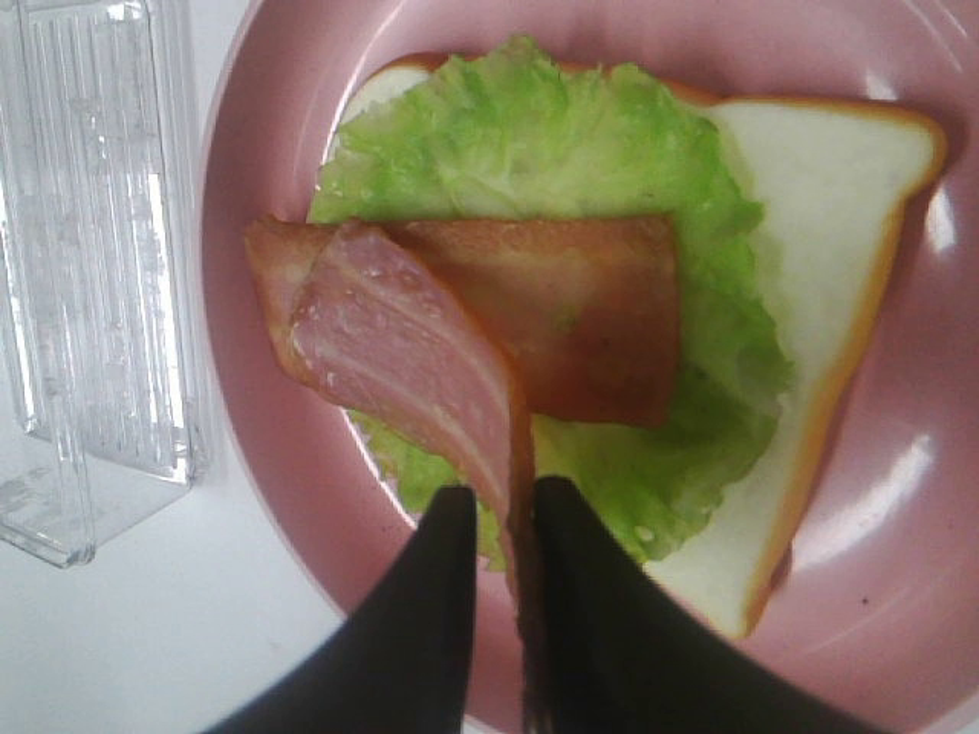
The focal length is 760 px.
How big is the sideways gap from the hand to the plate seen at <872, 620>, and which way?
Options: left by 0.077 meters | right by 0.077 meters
right by 0.077 meters
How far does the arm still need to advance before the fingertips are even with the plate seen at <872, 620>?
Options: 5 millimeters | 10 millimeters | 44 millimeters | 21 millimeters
21 millimeters
